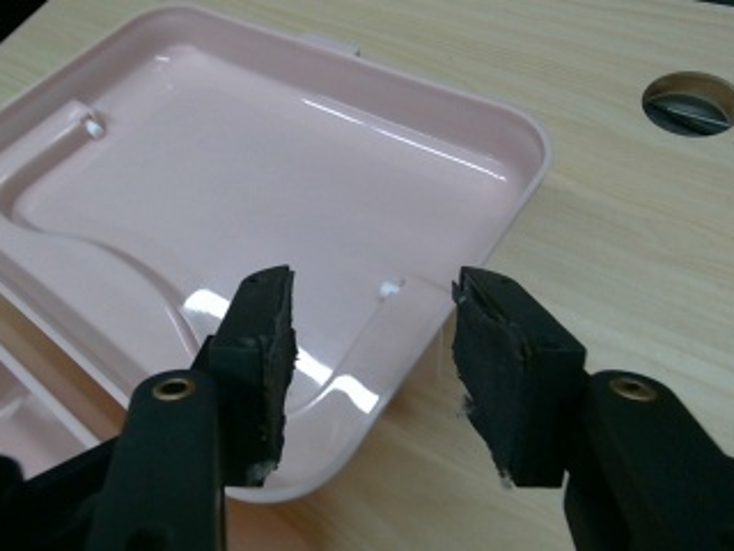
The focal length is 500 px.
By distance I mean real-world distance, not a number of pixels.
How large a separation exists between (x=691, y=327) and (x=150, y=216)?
0.253 m

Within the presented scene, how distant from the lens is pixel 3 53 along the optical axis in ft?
1.434

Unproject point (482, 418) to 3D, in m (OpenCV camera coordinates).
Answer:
(0.020, 0.025, 0.087)

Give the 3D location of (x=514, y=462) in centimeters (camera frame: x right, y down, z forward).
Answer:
(2.2, 2.8, 7.6)

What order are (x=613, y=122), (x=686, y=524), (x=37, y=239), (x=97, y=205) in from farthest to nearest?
1. (x=613, y=122)
2. (x=97, y=205)
3. (x=37, y=239)
4. (x=686, y=524)

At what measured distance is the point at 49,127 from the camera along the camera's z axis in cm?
22.4

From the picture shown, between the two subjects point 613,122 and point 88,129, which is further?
point 613,122

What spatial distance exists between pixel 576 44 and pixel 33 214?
332 millimetres

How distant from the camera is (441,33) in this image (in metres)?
0.354

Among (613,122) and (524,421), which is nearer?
(524,421)

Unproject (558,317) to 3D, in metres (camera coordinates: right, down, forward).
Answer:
(0.093, 0.021, 0.250)

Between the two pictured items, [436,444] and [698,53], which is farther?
[698,53]

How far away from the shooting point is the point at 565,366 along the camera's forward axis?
7.1cm

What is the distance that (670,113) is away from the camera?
306mm

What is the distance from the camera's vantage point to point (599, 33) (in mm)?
332

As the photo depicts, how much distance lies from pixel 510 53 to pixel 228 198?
0.727ft

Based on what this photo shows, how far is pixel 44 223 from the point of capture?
21.4 cm

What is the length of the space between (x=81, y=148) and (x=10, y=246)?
2.48 inches

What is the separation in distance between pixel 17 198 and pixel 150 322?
0.322 ft

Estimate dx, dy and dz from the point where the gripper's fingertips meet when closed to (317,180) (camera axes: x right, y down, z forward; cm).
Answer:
(-2.4, -5.1, 12.0)

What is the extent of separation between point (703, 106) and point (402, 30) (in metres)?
0.197

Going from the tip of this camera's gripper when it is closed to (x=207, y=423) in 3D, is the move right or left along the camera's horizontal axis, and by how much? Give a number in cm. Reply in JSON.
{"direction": "left", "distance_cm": 2.0}

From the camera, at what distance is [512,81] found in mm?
324

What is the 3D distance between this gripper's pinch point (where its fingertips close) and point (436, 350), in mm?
146

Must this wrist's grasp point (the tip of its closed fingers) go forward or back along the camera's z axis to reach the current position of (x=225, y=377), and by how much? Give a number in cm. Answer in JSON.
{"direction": "back", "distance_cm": 4.1}

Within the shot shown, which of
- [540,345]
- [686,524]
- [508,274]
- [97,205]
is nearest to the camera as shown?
[686,524]

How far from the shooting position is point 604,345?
0.790ft
